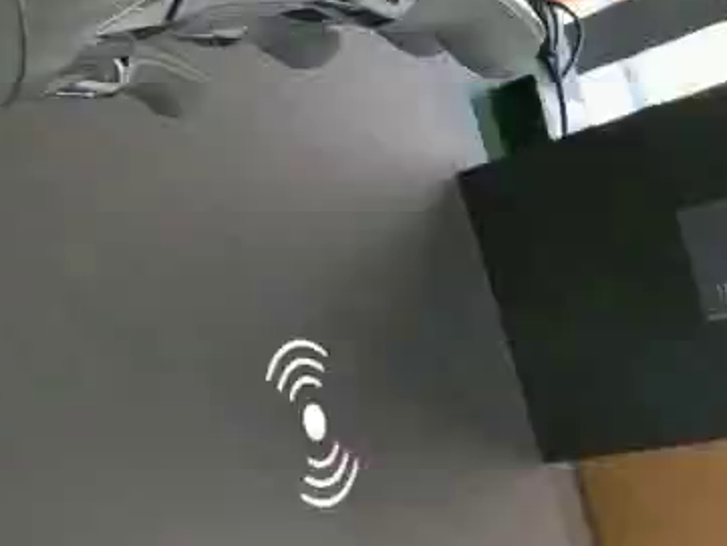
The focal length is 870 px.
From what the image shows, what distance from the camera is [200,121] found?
0.274 m

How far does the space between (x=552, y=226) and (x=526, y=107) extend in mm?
210

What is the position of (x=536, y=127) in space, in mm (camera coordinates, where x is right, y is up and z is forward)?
(119, 100, 605)

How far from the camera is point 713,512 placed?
0.474 metres

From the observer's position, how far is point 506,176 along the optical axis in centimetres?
42.9

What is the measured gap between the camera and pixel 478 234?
441 mm

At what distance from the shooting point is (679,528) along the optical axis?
0.479 metres

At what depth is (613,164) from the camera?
40.1cm

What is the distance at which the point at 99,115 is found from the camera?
0.235 metres

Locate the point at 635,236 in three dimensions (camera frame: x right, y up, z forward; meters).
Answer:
(0.123, 0.016, 0.398)

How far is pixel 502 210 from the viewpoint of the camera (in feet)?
1.420

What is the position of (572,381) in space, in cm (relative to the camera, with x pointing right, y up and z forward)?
(10.0, -5.3, 42.2)

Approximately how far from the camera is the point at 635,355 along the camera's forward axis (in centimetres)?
40.4
